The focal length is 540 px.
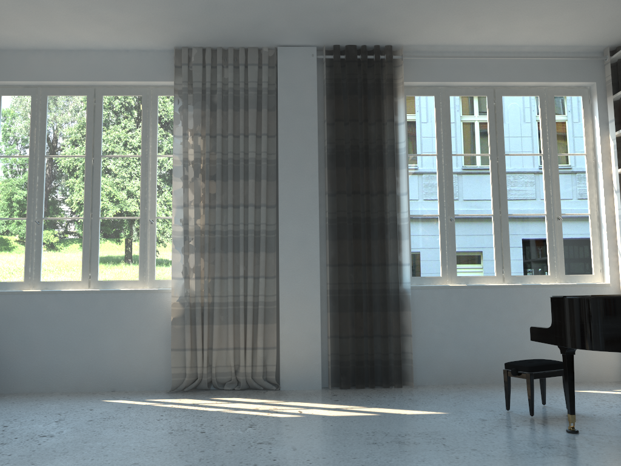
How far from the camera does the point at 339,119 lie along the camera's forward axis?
16.7 feet

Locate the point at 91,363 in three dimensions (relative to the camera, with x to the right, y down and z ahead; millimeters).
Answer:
(-1994, 1130, 4905)

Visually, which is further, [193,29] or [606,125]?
[606,125]

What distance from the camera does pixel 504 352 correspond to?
505 centimetres

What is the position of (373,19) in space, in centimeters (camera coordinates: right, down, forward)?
(55, -192, 470)

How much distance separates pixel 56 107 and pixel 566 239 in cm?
515

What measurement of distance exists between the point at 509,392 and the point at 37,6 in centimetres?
478

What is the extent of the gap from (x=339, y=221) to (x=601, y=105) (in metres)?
2.88

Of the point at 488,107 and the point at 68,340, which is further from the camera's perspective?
the point at 488,107

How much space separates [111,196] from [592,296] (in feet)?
13.7

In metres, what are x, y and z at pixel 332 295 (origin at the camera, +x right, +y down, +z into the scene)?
(0.20, 0.52, 5.03)

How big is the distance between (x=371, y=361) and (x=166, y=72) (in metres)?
3.36

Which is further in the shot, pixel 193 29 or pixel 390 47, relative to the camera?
pixel 390 47

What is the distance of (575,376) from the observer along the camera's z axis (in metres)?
5.05

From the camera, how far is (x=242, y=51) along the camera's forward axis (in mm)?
5174

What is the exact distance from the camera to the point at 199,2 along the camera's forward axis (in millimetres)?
4390

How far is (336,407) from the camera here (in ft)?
13.3

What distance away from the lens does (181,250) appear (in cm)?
498

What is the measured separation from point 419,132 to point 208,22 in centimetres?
224

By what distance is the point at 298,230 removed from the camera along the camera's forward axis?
498cm

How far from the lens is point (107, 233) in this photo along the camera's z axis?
5133 mm
